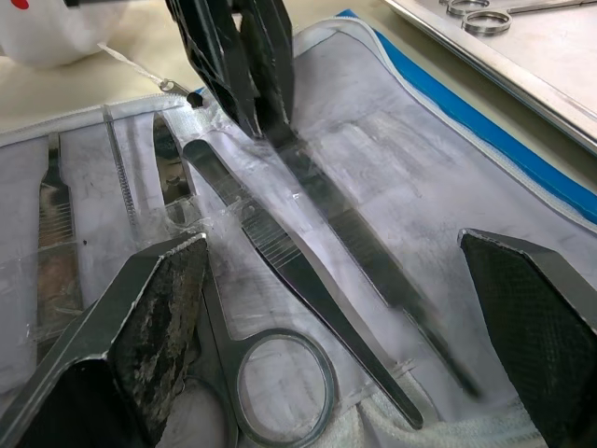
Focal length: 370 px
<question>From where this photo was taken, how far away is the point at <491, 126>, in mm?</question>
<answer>135 mm</answer>
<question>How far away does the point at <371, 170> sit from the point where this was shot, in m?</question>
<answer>0.127 m</answer>
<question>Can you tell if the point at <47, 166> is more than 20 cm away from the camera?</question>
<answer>No</answer>
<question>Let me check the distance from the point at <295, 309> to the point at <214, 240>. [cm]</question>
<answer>3.5 cm</answer>
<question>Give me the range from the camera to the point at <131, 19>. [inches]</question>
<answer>8.9 in</answer>
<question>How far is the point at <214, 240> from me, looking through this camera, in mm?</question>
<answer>117 mm</answer>
